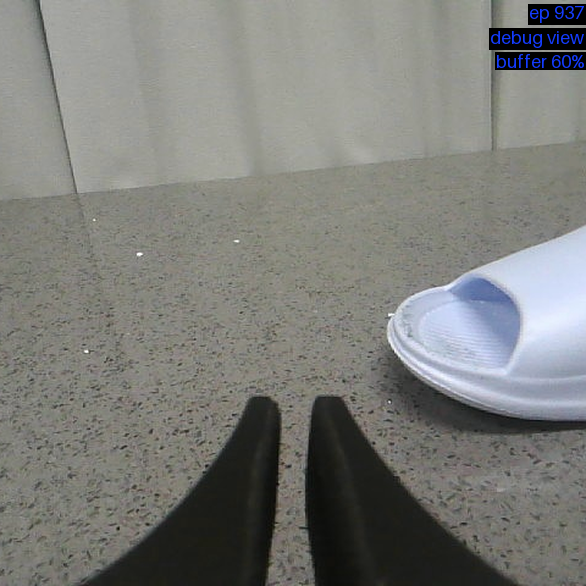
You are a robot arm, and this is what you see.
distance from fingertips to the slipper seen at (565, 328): 15 centimetres
